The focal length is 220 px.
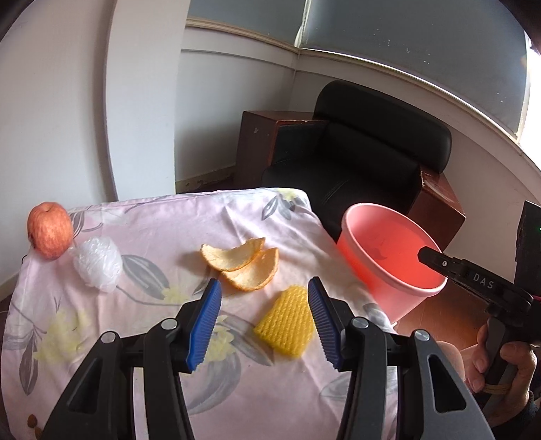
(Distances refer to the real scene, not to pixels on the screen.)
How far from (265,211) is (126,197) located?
26.72 inches

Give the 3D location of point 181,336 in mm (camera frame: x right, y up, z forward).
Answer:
(-34, -45, 70)

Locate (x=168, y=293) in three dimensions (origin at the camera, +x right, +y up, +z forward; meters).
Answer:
(-0.116, -0.083, 0.217)

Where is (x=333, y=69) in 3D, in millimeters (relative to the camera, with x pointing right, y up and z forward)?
(414, 985, 1122)

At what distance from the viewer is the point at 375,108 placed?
0.956 meters

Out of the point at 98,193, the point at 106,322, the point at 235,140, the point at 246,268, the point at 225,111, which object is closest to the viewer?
the point at 106,322

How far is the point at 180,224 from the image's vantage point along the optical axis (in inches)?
12.11

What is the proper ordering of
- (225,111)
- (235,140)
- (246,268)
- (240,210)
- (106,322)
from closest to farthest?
(106,322) → (246,268) → (240,210) → (225,111) → (235,140)

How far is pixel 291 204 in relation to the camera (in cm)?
39.4

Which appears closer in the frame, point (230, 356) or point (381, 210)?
point (230, 356)

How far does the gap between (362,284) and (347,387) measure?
0.142 meters

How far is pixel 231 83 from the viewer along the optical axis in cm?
105.0

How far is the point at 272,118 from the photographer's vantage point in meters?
0.755

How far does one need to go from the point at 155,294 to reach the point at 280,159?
0.785 m

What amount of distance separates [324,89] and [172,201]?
3.774 feet

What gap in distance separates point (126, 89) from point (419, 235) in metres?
0.926

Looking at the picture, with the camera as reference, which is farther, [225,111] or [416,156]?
[225,111]

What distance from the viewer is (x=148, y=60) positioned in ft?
1.614

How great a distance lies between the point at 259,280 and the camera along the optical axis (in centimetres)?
25.2

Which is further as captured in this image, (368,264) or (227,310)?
(368,264)

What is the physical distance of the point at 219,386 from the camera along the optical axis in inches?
5.91

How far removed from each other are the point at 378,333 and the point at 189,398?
17.4cm

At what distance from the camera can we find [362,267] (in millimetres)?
275
